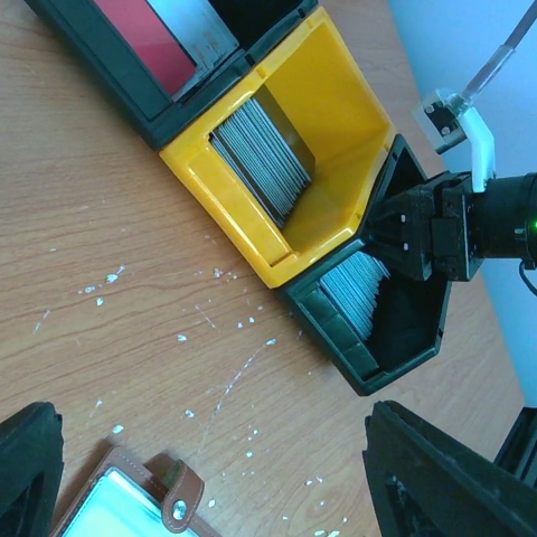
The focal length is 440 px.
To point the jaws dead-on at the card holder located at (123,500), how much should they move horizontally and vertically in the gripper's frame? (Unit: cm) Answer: left: 4.4 cm; down: 12.8 cm
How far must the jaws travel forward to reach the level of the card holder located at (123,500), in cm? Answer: 8.0 cm
